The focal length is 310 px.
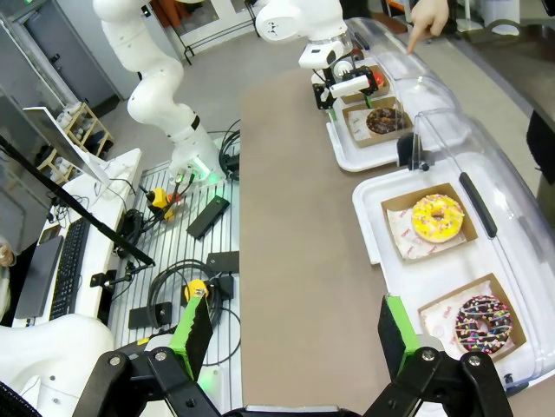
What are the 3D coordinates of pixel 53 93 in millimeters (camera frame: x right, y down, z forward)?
(-3007, -1635, 3214)

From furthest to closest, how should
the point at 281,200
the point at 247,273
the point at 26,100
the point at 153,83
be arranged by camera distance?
1. the point at 26,100
2. the point at 153,83
3. the point at 281,200
4. the point at 247,273

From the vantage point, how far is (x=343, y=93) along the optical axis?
0.577 m

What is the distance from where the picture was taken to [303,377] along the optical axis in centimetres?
46.0

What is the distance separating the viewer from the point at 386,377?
0.416 m

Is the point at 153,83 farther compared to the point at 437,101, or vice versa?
the point at 153,83

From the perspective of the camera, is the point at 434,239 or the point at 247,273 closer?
the point at 434,239

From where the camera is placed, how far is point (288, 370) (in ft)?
1.558

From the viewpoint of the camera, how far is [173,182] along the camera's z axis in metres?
1.037

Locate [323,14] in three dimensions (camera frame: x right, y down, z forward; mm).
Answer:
(87, -387, 515)

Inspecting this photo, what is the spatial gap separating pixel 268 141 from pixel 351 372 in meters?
0.606

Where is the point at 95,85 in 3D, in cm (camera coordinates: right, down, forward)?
(-268.0, -191.2, 381.0)

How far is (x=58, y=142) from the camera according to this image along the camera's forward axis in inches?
35.25

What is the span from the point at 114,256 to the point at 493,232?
3.459ft

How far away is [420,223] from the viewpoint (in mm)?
511

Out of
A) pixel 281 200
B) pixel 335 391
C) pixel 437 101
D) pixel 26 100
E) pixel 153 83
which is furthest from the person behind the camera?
pixel 26 100

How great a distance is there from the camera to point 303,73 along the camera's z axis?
38.95 inches

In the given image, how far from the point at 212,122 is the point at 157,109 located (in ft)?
6.459

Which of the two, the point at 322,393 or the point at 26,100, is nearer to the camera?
the point at 322,393

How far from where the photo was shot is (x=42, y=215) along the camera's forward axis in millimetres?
2445

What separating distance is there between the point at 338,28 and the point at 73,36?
4.382 m

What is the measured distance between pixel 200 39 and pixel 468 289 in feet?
15.007

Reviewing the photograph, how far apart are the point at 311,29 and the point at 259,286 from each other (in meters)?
0.515
